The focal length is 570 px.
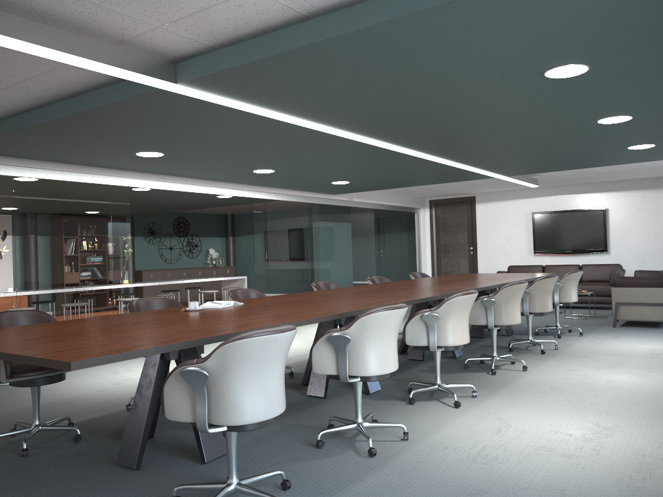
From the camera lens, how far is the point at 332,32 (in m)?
2.62

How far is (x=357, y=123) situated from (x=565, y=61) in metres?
1.68

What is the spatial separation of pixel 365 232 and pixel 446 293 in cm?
611

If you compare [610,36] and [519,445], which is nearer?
[610,36]

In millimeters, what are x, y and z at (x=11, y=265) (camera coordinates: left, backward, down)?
(2997, -5375, 155)

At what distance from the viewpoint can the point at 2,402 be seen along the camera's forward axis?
4347 mm

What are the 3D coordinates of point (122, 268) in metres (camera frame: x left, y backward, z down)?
(2.32, -6.36, 0.23)

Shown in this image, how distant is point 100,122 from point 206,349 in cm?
326

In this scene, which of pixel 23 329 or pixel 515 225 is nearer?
pixel 23 329

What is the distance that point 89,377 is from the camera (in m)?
5.19

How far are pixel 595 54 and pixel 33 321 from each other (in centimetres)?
356

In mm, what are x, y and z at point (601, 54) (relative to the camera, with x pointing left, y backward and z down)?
(-1403, -2981, -1007)

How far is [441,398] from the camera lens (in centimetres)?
404

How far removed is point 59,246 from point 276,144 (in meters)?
2.51

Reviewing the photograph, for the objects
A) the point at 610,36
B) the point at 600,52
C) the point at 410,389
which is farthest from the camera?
the point at 410,389

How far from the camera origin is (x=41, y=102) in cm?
410

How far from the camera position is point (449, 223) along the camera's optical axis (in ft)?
40.0

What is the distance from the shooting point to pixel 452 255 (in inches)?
478

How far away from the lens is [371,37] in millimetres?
2635

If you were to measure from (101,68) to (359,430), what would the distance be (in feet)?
7.58

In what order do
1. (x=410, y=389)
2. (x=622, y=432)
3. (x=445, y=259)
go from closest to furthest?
(x=622, y=432), (x=410, y=389), (x=445, y=259)

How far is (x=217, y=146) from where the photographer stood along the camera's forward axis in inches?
201

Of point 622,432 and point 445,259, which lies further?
point 445,259
